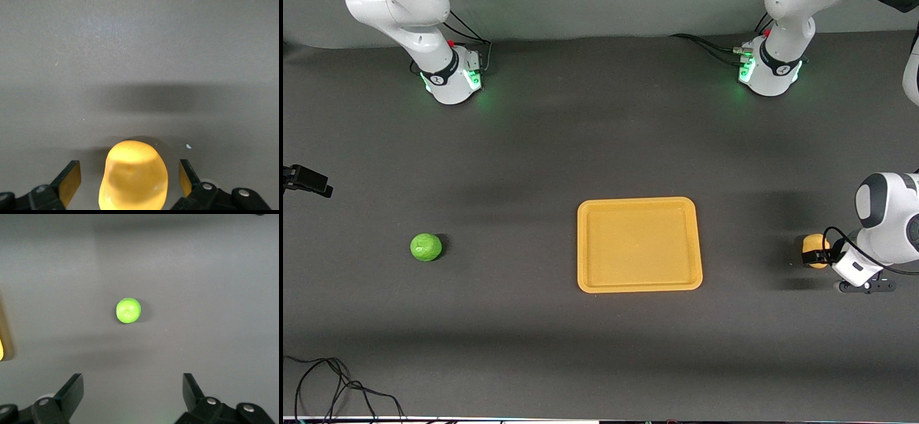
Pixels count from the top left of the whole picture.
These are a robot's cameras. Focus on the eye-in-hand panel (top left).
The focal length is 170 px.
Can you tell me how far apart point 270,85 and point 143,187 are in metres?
0.161

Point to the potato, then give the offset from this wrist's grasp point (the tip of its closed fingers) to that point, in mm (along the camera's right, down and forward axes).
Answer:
(133, 176), offset (4, -2, -16)

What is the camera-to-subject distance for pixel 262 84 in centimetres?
17.1

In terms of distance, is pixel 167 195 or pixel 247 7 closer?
pixel 247 7

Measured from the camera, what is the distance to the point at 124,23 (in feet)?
0.518

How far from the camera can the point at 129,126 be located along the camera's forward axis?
0.594 feet

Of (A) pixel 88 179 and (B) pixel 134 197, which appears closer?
(B) pixel 134 197

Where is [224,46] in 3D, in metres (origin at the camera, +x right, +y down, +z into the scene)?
(0.081, -0.059, 0.162)

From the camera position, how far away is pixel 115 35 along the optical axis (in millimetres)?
160

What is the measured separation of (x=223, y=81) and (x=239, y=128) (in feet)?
0.181

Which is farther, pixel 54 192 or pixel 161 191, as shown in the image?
pixel 161 191

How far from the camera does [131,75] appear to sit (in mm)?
169

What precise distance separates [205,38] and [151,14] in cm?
5.6

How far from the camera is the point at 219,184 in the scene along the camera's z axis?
0.198 m

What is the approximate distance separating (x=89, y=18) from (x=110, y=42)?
2.8 cm

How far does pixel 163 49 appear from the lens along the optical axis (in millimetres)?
163

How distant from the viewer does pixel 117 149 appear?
6.33 inches

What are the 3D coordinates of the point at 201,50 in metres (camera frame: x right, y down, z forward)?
(0.059, -0.055, 0.163)
